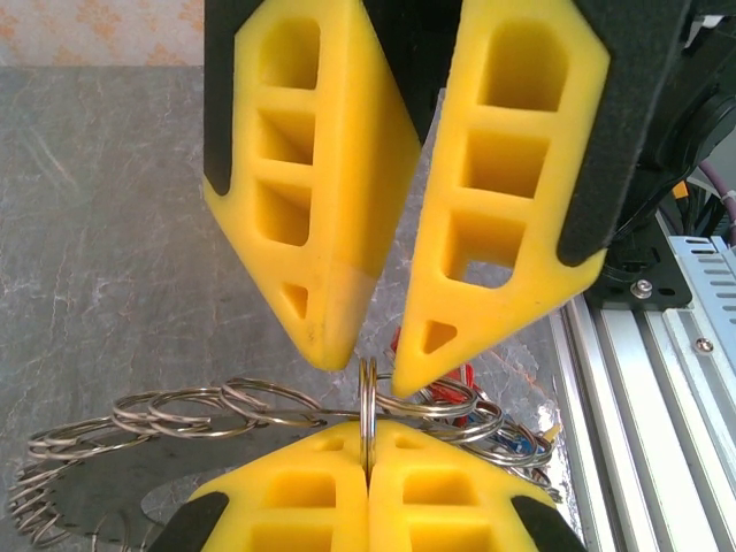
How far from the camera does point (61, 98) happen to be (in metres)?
0.53

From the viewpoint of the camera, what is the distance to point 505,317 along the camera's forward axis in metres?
0.07

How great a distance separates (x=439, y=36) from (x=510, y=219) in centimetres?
6.2

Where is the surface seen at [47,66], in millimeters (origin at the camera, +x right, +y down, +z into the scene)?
(-408, -273, 580)

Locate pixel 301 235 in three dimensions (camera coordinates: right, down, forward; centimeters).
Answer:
(-1.1, -0.8, 8.3)

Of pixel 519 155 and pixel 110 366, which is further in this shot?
pixel 110 366

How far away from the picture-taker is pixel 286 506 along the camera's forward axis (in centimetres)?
7.3

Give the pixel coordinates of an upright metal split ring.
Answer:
(368, 397)

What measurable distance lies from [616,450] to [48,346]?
376mm

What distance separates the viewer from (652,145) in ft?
0.88

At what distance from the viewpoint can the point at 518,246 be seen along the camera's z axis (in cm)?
7.0

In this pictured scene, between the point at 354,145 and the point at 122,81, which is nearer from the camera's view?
the point at 354,145

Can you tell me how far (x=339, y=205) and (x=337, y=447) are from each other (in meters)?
0.04

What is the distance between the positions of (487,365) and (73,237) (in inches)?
13.85

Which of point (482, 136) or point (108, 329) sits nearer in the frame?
point (482, 136)

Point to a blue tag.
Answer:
[520, 442]

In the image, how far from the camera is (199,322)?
0.32 metres

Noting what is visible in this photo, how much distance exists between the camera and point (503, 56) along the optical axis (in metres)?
0.06

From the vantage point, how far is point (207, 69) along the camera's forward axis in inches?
2.90
